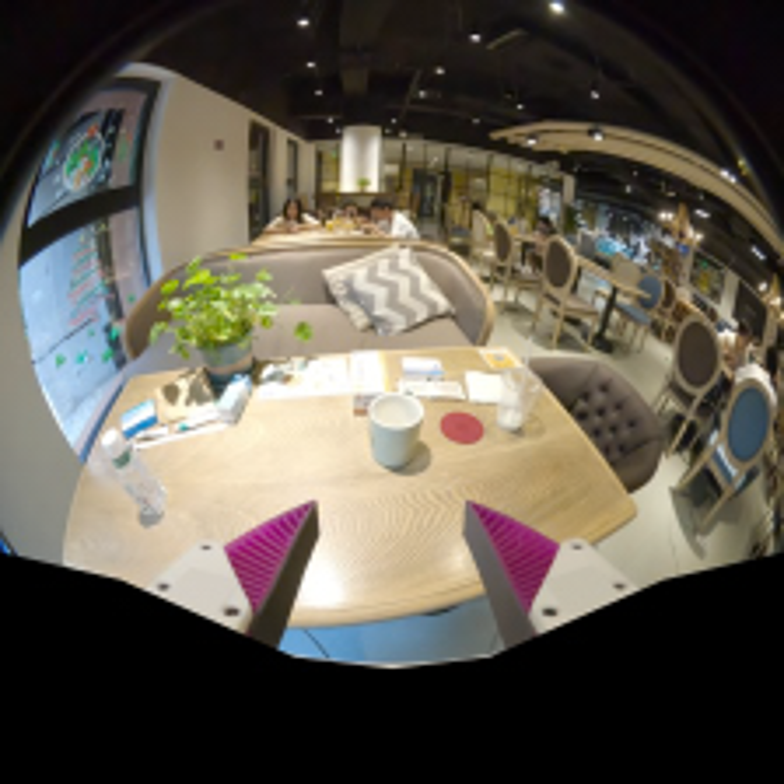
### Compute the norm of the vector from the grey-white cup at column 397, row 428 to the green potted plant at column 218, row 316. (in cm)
42.5 centimetres

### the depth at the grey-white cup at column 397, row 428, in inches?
17.5 inches

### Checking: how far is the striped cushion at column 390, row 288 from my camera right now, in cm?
135.8 centimetres

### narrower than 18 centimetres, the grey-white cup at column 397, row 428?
Yes

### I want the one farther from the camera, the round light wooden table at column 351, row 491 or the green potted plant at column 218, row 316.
The green potted plant

